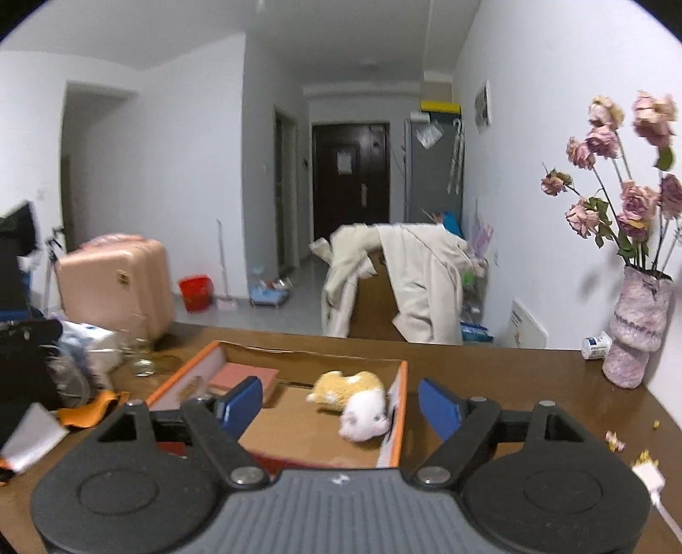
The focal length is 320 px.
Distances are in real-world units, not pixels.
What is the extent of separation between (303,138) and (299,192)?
0.841m

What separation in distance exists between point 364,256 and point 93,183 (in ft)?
12.292

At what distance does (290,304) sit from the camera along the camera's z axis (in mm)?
3053

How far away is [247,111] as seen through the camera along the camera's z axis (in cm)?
243.4

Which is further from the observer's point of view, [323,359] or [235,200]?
[235,200]

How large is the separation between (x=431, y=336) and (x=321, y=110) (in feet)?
14.400

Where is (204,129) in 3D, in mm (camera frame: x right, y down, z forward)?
(-1286, -1662, 2420)

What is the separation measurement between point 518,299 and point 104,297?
63.19 inches

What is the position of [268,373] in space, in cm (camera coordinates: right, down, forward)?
(-12.2, 10.9, 50.7)

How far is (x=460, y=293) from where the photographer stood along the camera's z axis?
108.9 centimetres

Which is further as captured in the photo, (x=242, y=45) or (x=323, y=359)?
(x=242, y=45)

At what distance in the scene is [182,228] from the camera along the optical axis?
2.800 m

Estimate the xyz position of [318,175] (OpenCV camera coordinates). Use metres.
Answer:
(-0.373, -2.014, 4.544)

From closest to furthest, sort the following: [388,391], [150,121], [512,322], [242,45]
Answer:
[388,391]
[512,322]
[242,45]
[150,121]

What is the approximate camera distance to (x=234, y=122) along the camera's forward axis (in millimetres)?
2378

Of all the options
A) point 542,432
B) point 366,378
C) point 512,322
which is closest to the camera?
point 542,432

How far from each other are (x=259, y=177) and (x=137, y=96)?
1.845 meters

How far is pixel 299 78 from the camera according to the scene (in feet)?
11.336

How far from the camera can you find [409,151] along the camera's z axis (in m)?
2.679

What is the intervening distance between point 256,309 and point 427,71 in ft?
10.700

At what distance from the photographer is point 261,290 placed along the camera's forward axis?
300.6 cm

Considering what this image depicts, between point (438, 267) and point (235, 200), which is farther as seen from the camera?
point (235, 200)

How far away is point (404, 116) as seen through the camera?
13.081 ft
